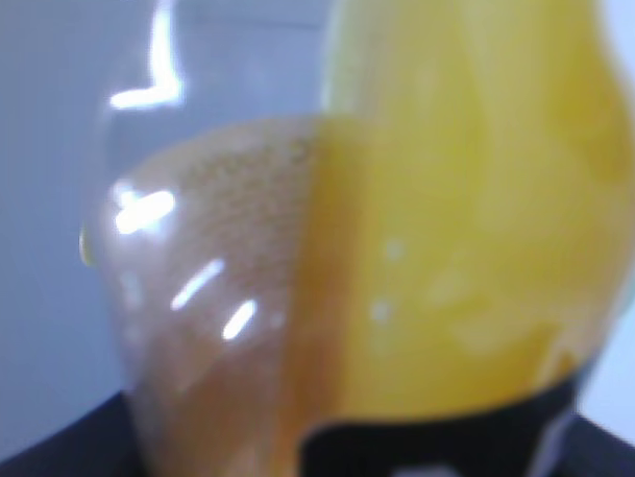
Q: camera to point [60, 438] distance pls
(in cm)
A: Around 7.3 centimeters
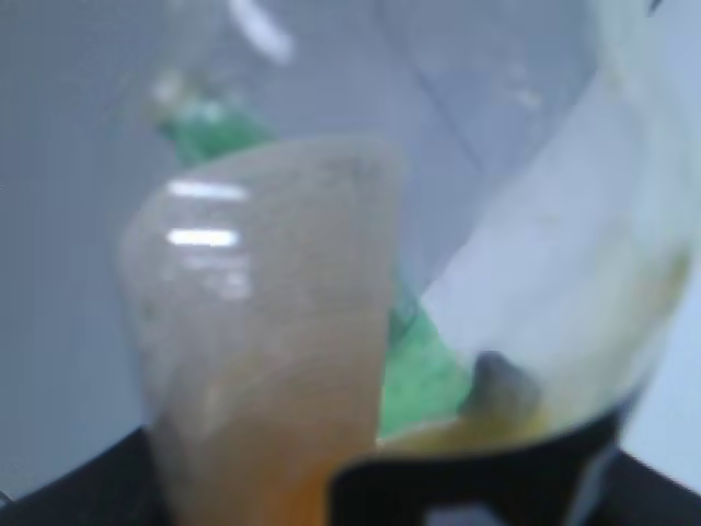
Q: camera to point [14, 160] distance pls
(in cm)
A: Around 31.0 centimeters
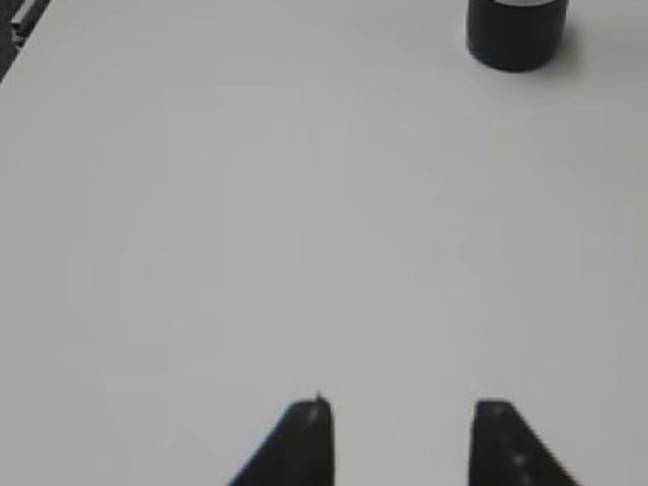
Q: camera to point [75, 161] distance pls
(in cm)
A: Around 49.3 centimeters
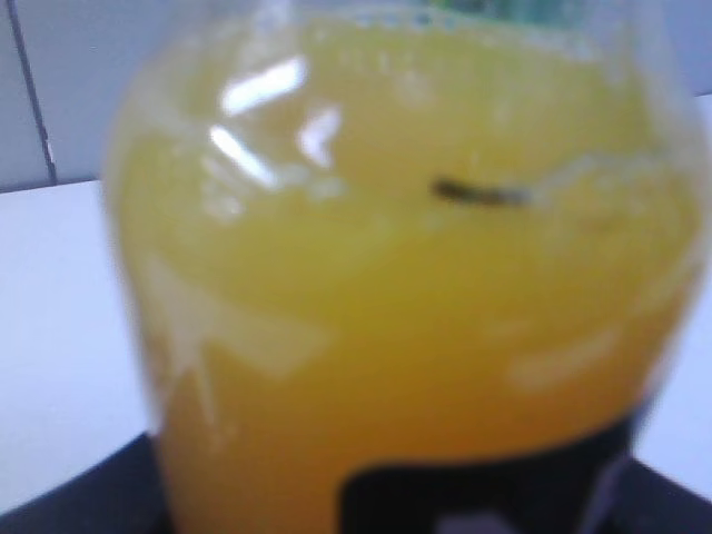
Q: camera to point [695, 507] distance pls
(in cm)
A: Around 6.6 centimeters
